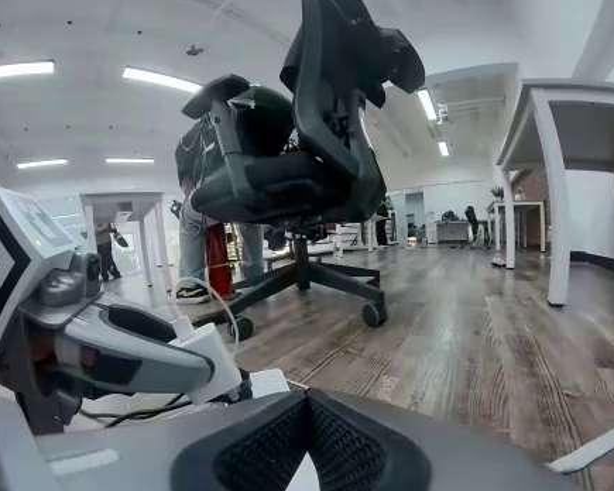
Which one is less deep in the scene, pixel (459,384) or pixel (483,175)?
(A) pixel (483,175)
(B) pixel (459,384)
Answer:
B
Which one is less deep in the scene, pixel (295,225) or pixel (363,412)?
(A) pixel (363,412)
(B) pixel (295,225)
Answer:
A
Which one is less deep in the scene, pixel (139,349) or pixel (304,325)?
(A) pixel (304,325)
(B) pixel (139,349)
Answer:
B
How far is pixel (295,225) from pixel (139,349)?
(A) 12.0in
(B) 25.0in
Answer:
B
Let me know the depth of pixel (246,296).
(A) 21.9in
(B) 69.5in
(C) 124.1in
(D) 39.0in
Answer:
A
